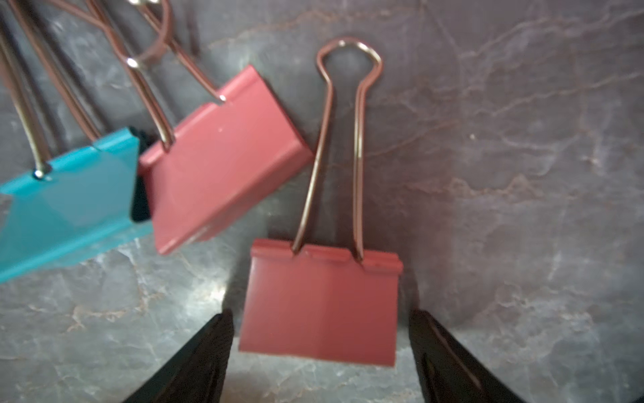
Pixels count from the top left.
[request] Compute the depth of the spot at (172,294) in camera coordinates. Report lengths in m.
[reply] 0.096 meters
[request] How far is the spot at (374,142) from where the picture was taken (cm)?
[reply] 8.2 centimeters
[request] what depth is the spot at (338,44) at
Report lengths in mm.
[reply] 75 millimeters
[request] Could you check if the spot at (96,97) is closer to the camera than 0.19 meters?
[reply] yes
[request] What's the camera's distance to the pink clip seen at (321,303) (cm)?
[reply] 7.4 centimeters
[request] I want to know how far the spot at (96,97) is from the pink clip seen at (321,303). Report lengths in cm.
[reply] 10.2 centimeters
